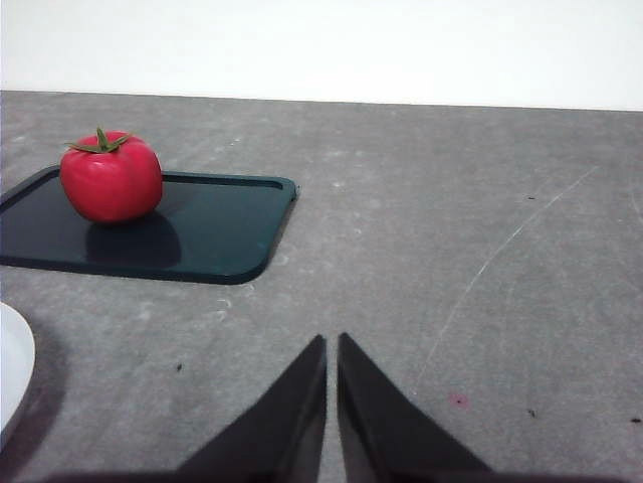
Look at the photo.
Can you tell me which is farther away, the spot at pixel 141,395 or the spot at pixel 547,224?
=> The spot at pixel 547,224, I'd say.
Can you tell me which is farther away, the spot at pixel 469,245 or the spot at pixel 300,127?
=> The spot at pixel 300,127, I'd say.
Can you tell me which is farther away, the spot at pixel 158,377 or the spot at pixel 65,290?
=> The spot at pixel 65,290, I'd say.
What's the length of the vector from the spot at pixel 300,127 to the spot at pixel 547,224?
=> I get 13.2 inches.
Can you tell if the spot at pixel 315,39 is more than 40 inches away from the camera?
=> No.
